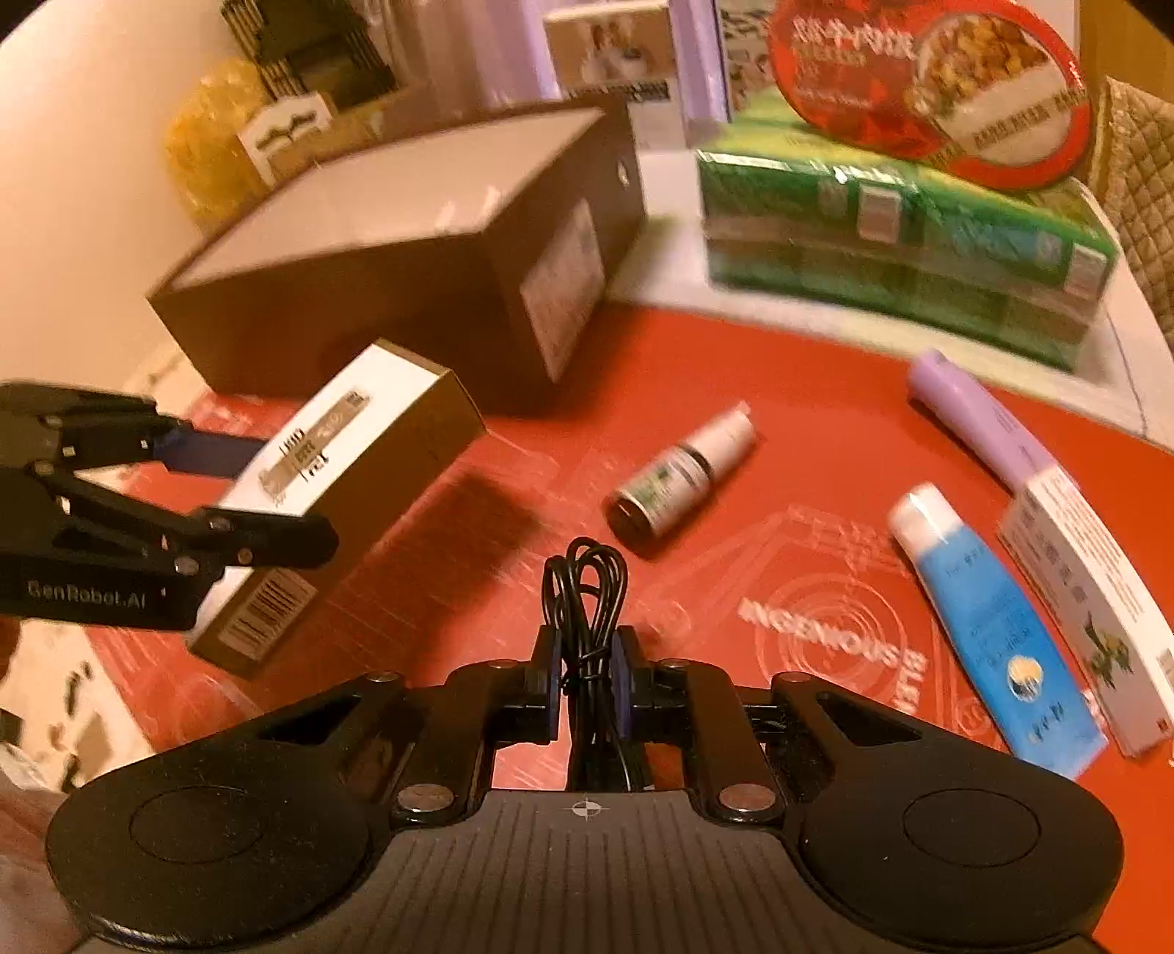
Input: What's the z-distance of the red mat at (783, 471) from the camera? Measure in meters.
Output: 0.248 meters
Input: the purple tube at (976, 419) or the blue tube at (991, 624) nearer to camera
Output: the blue tube
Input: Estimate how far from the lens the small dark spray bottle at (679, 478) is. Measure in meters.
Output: 0.230 meters
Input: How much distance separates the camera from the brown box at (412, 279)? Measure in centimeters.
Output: 24.0 centimeters
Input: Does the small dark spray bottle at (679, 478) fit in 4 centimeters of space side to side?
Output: yes
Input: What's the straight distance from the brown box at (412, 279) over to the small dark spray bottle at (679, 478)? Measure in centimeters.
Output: 15.7 centimeters
